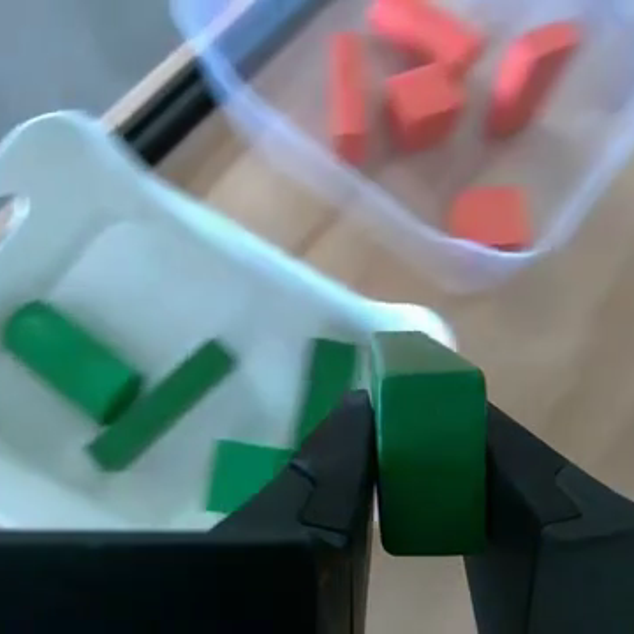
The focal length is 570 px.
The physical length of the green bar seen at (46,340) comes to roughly 0.066 m.
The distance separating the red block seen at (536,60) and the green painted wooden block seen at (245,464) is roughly 0.228 m.
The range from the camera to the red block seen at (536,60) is 0.269 m.
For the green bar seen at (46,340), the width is 0.027 m.
